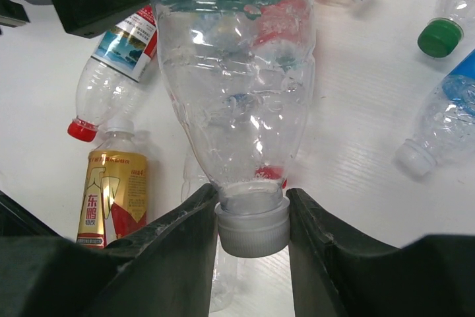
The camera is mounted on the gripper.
For the red cap at (82,130) to get to the white cap at (414,158), it must be dragged across the image to the right.
the depth move for the red cap at (82,130) to reach the white cap at (414,158), relative to the camera, is closer
